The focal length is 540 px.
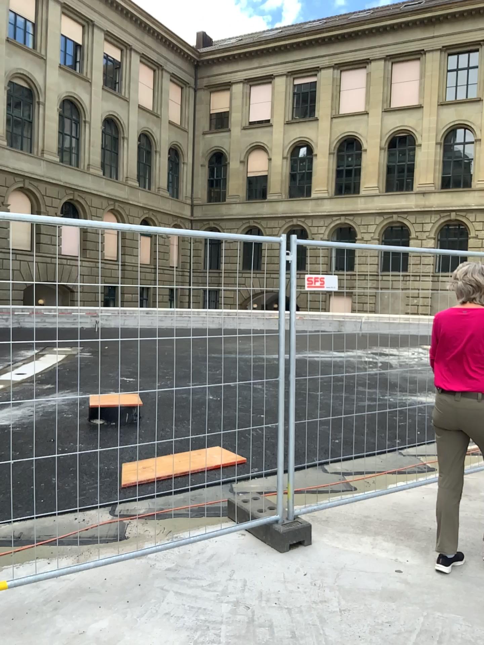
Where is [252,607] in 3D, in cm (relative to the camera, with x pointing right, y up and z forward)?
(5, -146, 274)

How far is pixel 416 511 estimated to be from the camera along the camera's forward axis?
3947mm

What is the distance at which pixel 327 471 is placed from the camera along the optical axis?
188 inches

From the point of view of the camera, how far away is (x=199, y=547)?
11.1ft

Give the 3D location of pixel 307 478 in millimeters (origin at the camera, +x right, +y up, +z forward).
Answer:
(553, -1355, 4605)

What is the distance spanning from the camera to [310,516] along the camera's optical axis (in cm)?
386

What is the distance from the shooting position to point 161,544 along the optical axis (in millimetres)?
3359

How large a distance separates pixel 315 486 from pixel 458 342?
196 centimetres

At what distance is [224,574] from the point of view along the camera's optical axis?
305cm

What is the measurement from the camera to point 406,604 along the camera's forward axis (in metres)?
2.76

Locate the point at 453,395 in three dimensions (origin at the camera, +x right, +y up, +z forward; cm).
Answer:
(122, -43, 311)

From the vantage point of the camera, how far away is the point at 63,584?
2900 millimetres

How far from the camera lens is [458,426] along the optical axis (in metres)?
3.07

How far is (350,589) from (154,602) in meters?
1.05
